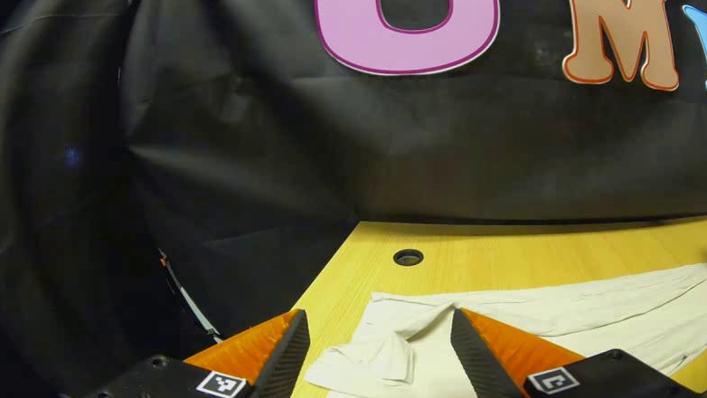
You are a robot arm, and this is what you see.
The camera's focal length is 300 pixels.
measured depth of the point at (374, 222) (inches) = 24.6
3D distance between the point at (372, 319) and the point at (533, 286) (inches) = 9.4
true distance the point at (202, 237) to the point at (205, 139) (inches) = 9.8
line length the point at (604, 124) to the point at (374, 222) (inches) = 20.1
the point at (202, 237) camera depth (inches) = 23.1
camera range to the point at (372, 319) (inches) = 13.2
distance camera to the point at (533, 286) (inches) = 13.5
